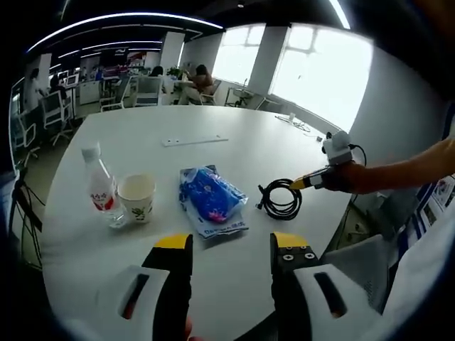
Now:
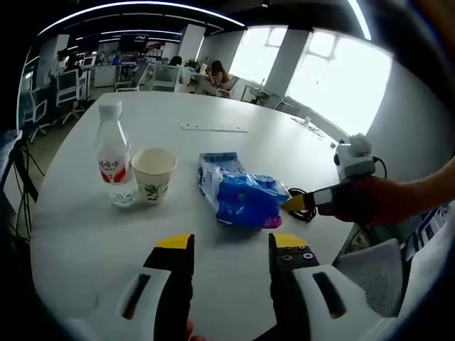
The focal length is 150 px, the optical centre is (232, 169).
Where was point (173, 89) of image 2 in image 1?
[156, 100]
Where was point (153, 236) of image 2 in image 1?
[145, 252]
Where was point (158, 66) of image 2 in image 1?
[140, 78]
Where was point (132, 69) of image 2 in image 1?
[115, 83]
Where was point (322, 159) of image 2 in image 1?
[307, 156]
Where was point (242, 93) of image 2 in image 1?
[225, 96]
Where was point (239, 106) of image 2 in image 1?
[220, 112]
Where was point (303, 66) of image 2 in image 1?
[284, 62]
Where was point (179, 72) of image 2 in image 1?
[161, 82]
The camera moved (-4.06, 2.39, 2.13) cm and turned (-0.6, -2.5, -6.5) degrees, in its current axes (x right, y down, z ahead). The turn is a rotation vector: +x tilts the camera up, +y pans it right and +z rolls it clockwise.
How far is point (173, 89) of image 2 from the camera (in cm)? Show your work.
Match in image 1: (156, 100)
Lens distortion: too large to triangulate
Depth by eye ≈ 207.5 cm
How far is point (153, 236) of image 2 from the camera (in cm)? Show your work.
Match in image 1: (145, 252)
Lens distortion: too large to triangulate
Depth by eye ≈ 19.4 cm
